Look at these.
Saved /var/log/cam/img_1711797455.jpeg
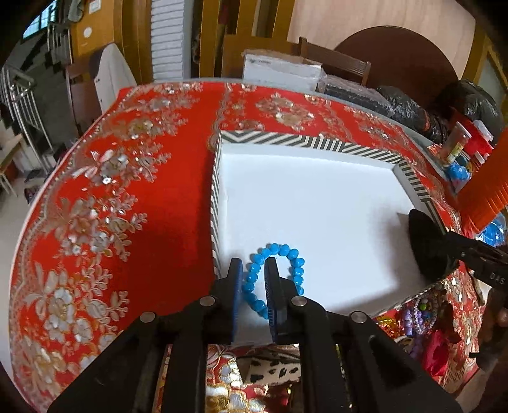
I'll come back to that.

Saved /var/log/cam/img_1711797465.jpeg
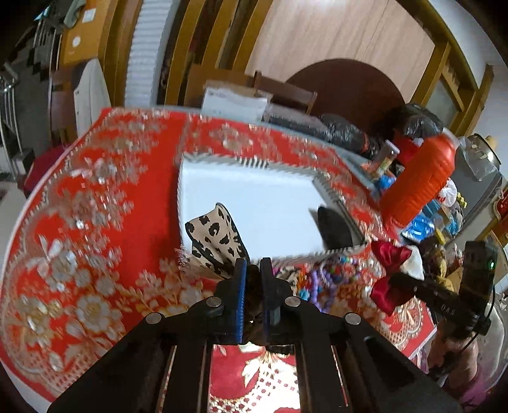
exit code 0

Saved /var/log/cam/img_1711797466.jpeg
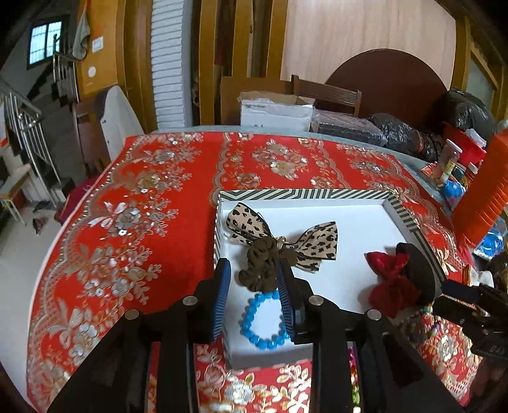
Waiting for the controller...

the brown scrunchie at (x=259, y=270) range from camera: 8 inches.
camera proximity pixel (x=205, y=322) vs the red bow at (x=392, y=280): Pixel (x=205, y=322).
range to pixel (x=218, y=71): 34 inches.
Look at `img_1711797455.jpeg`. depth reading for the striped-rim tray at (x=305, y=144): 10 inches.
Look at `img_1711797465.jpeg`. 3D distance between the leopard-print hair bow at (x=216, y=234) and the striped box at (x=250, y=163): 11 inches.
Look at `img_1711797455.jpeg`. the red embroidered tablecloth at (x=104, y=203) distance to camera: 7 inches.
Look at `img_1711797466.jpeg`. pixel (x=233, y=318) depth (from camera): 7 inches.
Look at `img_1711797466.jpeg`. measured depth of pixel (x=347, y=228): 11 inches.
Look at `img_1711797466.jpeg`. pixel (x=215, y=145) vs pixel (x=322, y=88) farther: Pixel (x=322, y=88).
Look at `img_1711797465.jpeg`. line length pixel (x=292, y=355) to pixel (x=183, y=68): 49 inches.
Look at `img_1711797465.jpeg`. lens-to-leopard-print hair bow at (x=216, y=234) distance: 5 inches.
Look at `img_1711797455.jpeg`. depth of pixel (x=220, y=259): 7 inches.
